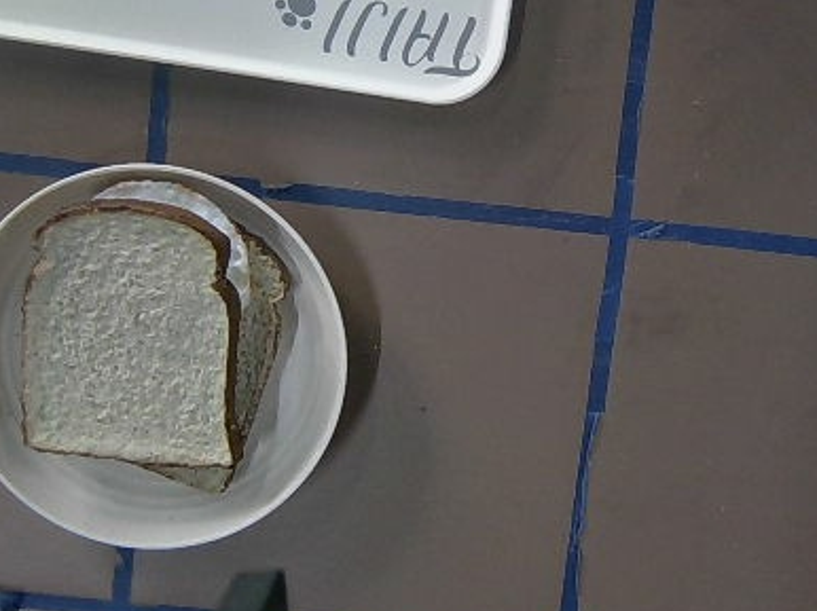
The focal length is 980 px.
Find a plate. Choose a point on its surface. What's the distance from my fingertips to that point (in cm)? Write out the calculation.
Where the fingertips would meet: pixel (580, 586), depth ≈ 16.0 cm
Plate: pixel (111, 502), depth ≈ 51.4 cm
Forward = object depth - fingertip depth = 51.4 - 16.0 = 35.4 cm
Right of the fingertips ≈ -21.9 cm
Down from the fingertips ≈ 8.3 cm
Distance = sqrt(forward^2 + right^2 + down^2) = sqrt(35.4^2 + (-21.9)^2 + 8.3^2) = 42.4 cm
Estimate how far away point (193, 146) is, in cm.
51.0
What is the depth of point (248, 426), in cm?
50.6
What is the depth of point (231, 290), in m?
0.474
